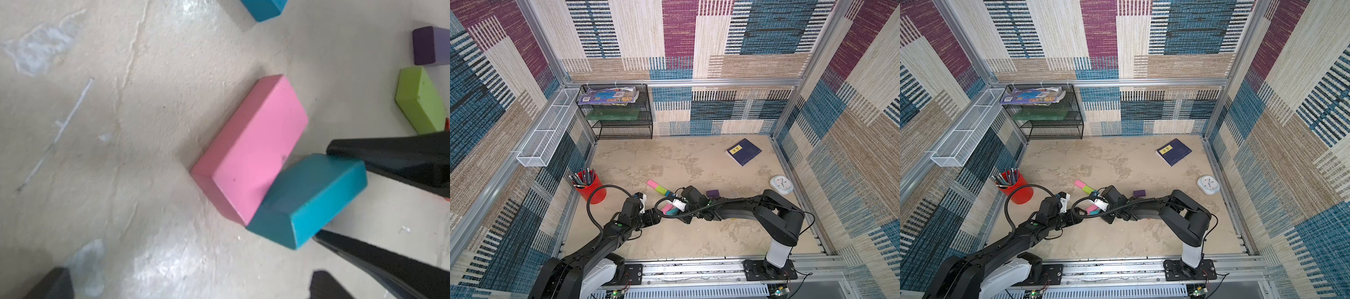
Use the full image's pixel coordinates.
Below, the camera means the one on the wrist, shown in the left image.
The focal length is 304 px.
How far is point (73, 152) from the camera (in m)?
0.096
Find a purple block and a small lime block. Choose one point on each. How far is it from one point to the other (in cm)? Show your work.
Purple block: pixel (435, 45), depth ≈ 24.6 cm
Small lime block: pixel (419, 99), depth ≈ 22.5 cm
Offset across the image ≈ 5.1 cm
Depth offset = 24.6 - 22.5 = 2.1 cm
Total distance = √(offset across the image² + depth offset²) = √(5.1² + 2.1²) = 5.5 cm
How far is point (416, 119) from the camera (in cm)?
24.0
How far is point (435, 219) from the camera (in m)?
0.267
